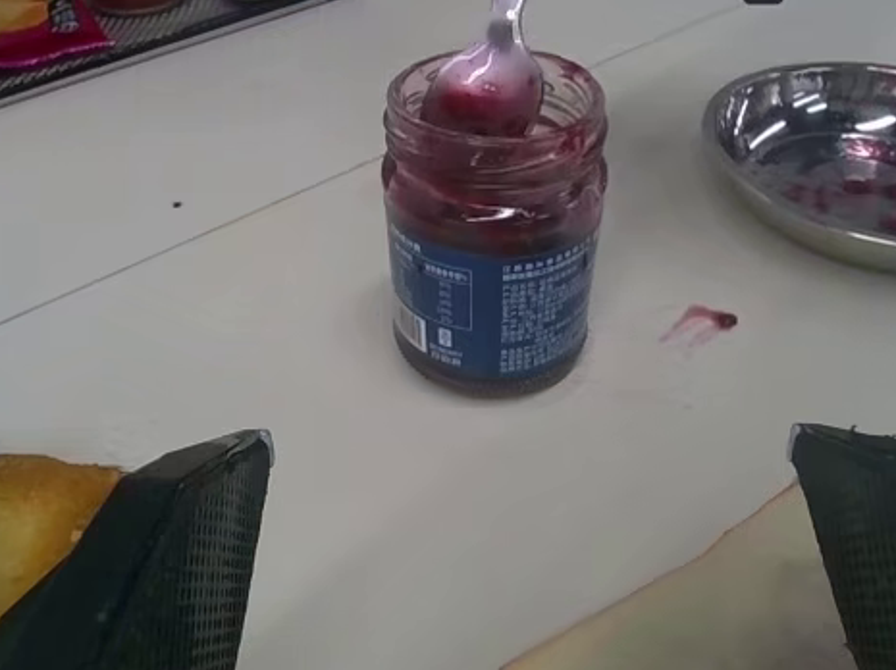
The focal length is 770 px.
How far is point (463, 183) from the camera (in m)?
0.17
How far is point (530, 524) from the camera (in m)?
0.19
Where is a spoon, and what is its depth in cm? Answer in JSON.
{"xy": [488, 91], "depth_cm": 17.3}
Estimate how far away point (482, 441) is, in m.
0.21
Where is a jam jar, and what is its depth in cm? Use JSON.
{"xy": [492, 216], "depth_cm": 17.5}
